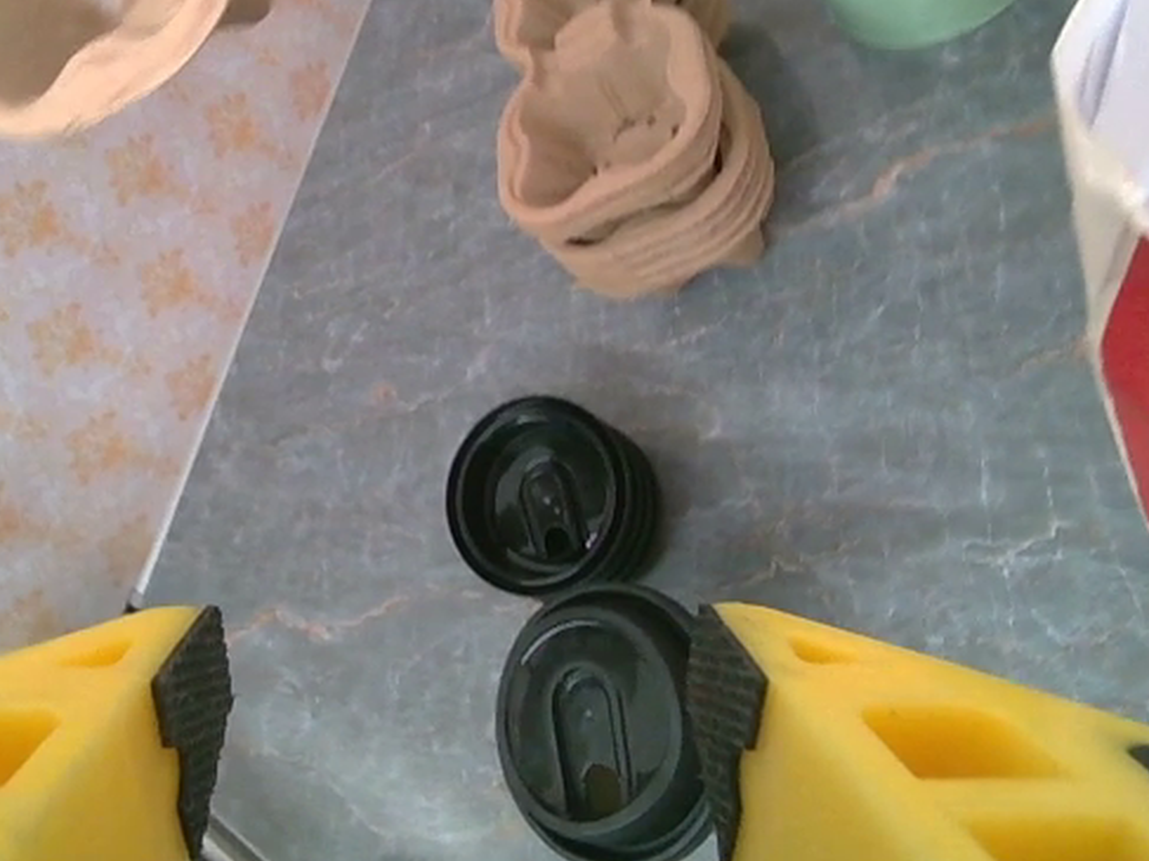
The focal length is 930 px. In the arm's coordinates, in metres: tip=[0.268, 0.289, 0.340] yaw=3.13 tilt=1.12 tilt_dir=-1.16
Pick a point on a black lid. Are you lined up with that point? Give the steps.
Black lid: pixel (550, 489)
Where the gripper would land if lowered vertically: (1066, 762)
Offset right in the image ~ -0.169 m
Offset up in the image ~ 0.118 m
Image right, in the arm's axes = (cos(yaw), sin(yaw)) = (cos(3.13), sin(3.13)) = (-1.000, 0.012)
Image up, in the arm's axes = (-sin(yaw), cos(yaw)) = (-0.012, -1.000)
Move = offset right * image right + offset up * image up = -0.169 * (-1.000, 0.012) + 0.118 * (-0.012, -1.000) = (0.168, -0.120) m
New position = tip + move = (0.268, 0.289) + (0.168, -0.120) = (0.436, 0.169) m
Length of the move = sqrt(0.168**2 + (-0.120)**2) = 0.206 m
Lined up (within 0.02 m)? 0.206 >= 0.02, so no
